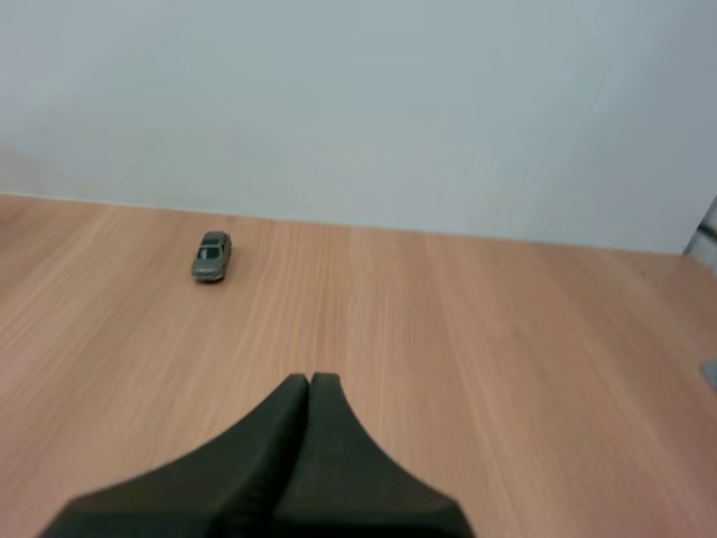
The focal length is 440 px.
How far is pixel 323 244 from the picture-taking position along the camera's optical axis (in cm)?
45.1

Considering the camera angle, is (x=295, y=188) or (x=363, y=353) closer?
(x=363, y=353)

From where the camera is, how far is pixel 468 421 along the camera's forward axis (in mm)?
281

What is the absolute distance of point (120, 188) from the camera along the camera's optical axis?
465 millimetres

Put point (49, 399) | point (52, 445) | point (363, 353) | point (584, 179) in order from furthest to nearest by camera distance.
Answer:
1. point (584, 179)
2. point (363, 353)
3. point (49, 399)
4. point (52, 445)

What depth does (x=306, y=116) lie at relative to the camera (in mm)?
423

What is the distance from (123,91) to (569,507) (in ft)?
1.596

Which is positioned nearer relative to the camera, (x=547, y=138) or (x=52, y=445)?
(x=52, y=445)

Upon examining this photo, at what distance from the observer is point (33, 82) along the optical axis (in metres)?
0.403

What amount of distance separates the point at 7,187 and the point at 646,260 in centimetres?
71.8

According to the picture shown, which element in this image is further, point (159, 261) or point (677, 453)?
point (159, 261)

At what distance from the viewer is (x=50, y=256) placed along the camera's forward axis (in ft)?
1.250

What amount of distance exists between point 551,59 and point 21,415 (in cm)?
48.9

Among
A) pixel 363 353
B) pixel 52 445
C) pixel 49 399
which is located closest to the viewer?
pixel 52 445

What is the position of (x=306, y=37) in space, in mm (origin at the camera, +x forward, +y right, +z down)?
(385, -49, -211)

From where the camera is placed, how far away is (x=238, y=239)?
1.452 feet

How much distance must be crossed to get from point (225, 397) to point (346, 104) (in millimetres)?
290

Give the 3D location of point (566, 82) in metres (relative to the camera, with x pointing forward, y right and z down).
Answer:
(0.409, 0.195, -0.182)

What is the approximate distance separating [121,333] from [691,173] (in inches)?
22.56

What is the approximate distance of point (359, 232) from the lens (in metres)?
0.483

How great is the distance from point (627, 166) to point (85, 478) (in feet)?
1.756

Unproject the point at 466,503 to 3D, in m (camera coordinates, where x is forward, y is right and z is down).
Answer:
(0.234, 0.057, 0.125)

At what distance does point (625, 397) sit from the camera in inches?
12.36
